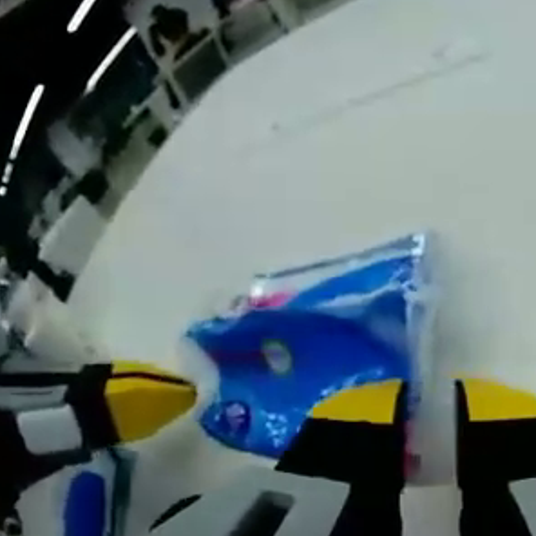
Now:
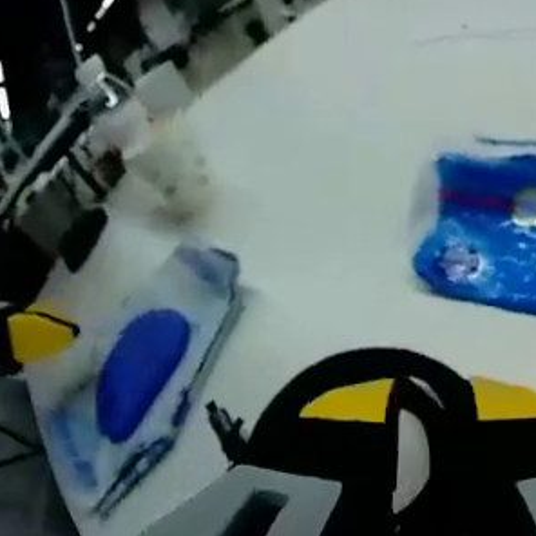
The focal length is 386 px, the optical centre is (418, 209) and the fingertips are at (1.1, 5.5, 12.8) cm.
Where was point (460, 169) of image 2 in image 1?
[207, 337]
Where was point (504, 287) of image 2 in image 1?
[271, 436]
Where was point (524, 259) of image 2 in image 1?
[282, 408]
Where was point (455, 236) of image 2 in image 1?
[230, 395]
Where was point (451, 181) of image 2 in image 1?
[210, 347]
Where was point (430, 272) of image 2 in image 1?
[219, 432]
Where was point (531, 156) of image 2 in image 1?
[261, 310]
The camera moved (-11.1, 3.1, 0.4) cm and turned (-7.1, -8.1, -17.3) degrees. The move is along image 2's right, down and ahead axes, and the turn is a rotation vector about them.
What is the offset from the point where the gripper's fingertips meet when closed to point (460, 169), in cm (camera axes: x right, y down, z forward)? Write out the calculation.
In image 1: (207, 337)
Lens distortion: too large to triangulate
Estimated depth ~ 18.0 cm
Right of the camera = (x - centre x) * depth / focal length = (460 - 418) * 18.0 / 386 = 2.0 cm
Down from the camera = (y - centre y) * depth / focal length = (169 - 209) * 18.0 / 386 = -1.9 cm
Offset = (right, down, depth) - fingertips = (2.0, -1.9, 18.0) - (1.1, 5.5, 12.8) = (0.9, -7.4, 5.2) cm
Between the fingers? no
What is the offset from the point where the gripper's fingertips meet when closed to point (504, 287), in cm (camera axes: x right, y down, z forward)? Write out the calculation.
In image 1: (271, 436)
Lens distortion: too large to triangulate
Estimated depth ~ 16.4 cm
Right of the camera ~ 3.8 cm
Down from the camera ~ 3.4 cm
Offset = (right, down, depth) - fingertips = (3.8, 3.4, 16.4) - (1.1, 5.5, 12.8) = (2.7, -2.1, 3.6) cm
Between the fingers? no
